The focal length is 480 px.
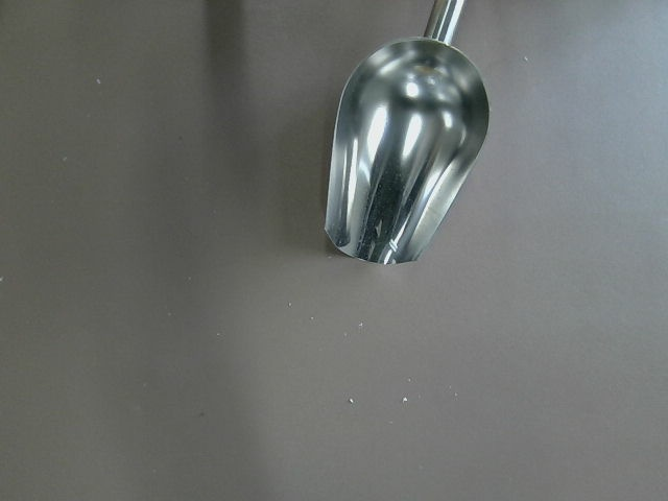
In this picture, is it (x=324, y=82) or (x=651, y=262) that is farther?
(x=651, y=262)

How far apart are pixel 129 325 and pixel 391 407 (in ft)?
0.640

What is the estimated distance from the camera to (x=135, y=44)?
12.88 inches

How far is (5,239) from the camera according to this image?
1.065ft

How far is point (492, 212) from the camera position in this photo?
354 millimetres

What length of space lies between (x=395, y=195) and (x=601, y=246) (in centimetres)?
16.8

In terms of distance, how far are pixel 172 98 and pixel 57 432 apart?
0.244 m

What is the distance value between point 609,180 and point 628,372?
147 mm

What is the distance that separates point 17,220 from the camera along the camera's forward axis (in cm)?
32.5

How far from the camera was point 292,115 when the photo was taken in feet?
1.111

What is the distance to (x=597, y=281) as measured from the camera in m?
0.363

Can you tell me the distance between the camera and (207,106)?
0.333 meters

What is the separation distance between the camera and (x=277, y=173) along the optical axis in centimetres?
33.9

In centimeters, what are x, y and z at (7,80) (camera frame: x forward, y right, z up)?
(32.1, -21.9, 11.2)

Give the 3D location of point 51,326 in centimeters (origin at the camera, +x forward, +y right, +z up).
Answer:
(32.9, -19.4, -5.3)

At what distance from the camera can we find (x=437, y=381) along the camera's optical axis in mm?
355

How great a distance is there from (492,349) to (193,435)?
225 mm

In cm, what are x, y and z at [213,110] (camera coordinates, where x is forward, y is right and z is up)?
(33.4, -8.4, 9.6)

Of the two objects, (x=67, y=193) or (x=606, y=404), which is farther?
(x=606, y=404)

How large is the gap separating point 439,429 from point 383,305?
102 millimetres

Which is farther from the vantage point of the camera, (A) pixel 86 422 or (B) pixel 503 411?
(B) pixel 503 411
